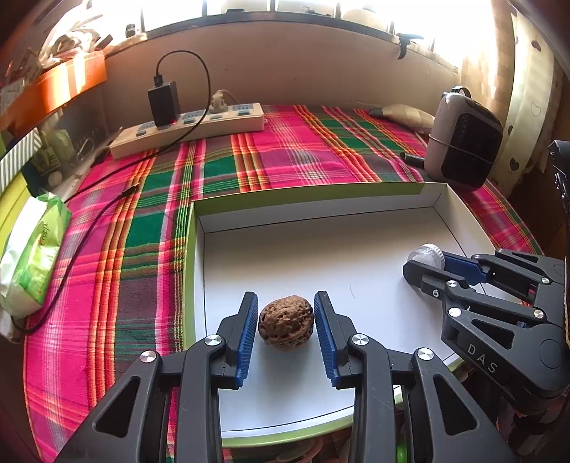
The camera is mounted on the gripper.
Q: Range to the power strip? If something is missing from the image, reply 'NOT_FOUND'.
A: about 27.6 cm
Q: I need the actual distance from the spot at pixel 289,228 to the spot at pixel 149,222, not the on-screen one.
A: about 12.9 cm
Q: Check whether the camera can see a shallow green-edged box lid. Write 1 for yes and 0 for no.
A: 1
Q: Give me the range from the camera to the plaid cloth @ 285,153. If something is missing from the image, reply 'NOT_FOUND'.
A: about 25.0 cm
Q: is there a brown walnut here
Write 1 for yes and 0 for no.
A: 1
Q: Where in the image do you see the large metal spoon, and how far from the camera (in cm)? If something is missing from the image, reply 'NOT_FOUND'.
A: NOT_FOUND
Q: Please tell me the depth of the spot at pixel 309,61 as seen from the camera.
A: about 34.5 cm
